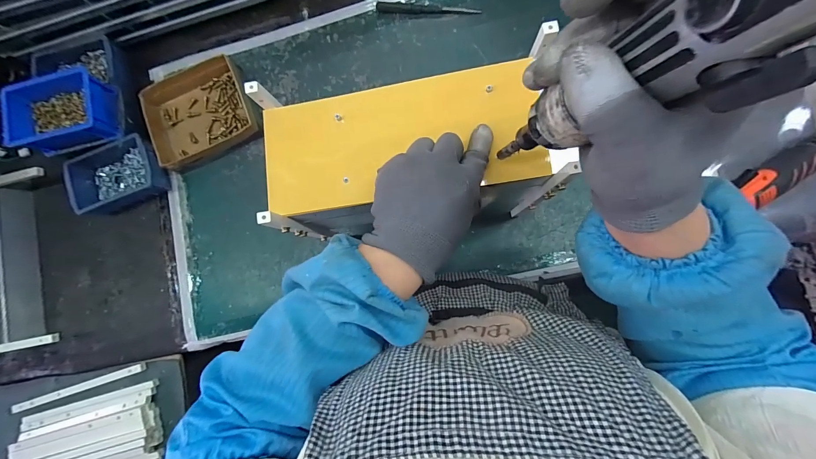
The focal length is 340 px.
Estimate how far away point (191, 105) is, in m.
0.55
